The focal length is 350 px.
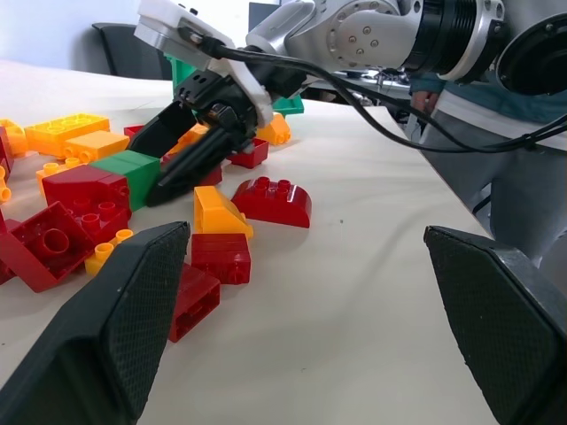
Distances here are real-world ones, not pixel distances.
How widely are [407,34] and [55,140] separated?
29.6 centimetres

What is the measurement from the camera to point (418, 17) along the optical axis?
0.804ft

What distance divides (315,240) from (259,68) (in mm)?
134

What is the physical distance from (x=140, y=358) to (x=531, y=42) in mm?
303

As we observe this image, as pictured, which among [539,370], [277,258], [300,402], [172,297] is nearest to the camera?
[539,370]

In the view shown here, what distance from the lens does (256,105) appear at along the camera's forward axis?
25.6 cm

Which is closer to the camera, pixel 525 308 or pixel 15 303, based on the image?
pixel 525 308

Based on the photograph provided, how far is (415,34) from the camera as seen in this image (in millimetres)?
250

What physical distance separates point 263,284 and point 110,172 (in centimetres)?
12.4

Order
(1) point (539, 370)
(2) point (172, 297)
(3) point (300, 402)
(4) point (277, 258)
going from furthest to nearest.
(4) point (277, 258)
(3) point (300, 402)
(2) point (172, 297)
(1) point (539, 370)

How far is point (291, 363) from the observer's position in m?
0.157

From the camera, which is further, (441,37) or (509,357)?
(441,37)

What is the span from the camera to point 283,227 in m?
0.261

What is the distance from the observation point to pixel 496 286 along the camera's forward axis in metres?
0.070

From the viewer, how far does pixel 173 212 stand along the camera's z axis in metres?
0.255

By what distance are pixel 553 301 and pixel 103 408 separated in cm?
8.2

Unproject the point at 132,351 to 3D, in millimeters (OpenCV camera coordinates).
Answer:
(-28, 26, 65)

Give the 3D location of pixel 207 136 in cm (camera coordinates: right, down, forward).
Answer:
(-5.5, -5.6, 25.6)

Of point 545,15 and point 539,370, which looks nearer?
point 539,370

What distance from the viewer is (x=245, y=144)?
274mm

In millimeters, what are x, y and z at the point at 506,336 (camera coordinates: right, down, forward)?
(43, 24, 67)

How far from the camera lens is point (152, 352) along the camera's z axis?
0.242ft

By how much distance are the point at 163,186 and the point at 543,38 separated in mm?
282
